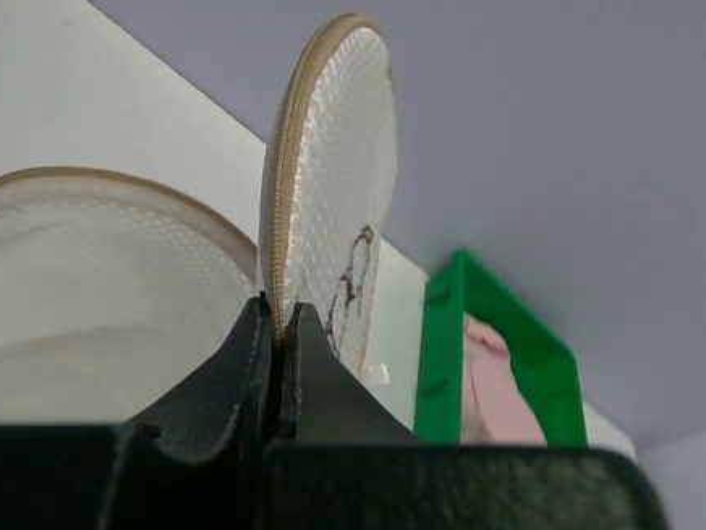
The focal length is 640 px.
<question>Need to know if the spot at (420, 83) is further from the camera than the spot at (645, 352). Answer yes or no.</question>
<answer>No</answer>
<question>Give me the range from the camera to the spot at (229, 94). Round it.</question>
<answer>Around 25in</answer>
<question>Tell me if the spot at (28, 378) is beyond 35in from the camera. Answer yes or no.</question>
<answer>No</answer>
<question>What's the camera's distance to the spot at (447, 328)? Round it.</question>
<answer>Around 27in</answer>
